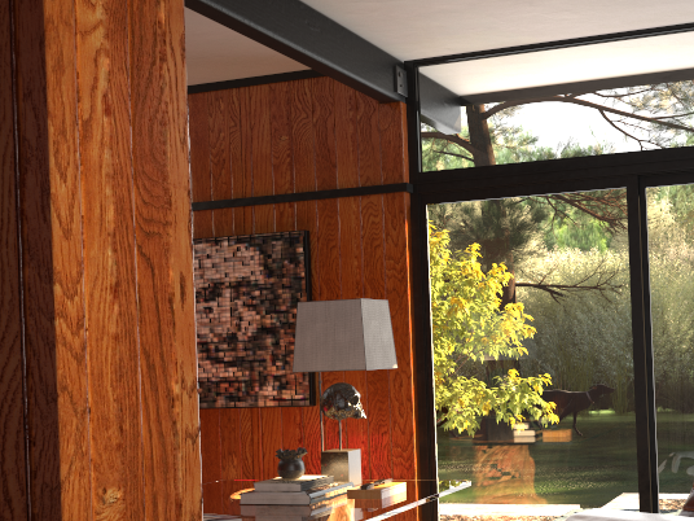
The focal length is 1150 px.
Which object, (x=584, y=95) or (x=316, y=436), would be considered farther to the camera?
(x=316, y=436)

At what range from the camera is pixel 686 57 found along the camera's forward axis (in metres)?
5.13

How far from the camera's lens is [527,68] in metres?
5.44

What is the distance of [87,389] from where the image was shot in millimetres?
1540

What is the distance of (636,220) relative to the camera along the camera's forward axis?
17.0ft

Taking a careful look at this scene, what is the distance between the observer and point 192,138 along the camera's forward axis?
6.09 metres

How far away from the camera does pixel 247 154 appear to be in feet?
19.5

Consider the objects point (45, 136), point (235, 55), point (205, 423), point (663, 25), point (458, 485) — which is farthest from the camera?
point (205, 423)

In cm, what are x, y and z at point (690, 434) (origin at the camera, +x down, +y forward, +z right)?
(78, 505, 155)

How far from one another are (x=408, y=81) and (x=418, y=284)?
0.99m

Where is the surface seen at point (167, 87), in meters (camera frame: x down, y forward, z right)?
(-0.26, 1.78, -0.27)

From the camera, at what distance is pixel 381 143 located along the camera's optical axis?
5645 mm

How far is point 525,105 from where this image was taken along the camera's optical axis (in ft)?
17.8

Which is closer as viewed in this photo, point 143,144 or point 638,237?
point 143,144

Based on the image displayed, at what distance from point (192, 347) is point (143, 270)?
0.54ft

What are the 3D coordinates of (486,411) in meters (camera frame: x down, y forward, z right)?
(0.72, 5.42, 0.66)

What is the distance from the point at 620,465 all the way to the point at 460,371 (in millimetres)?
889

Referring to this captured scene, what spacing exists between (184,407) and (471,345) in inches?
150

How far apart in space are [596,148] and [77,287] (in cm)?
407

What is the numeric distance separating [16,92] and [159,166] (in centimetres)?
31

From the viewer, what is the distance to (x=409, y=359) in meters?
5.51

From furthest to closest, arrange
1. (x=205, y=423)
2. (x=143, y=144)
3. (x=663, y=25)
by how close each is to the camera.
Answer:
1. (x=205, y=423)
2. (x=663, y=25)
3. (x=143, y=144)
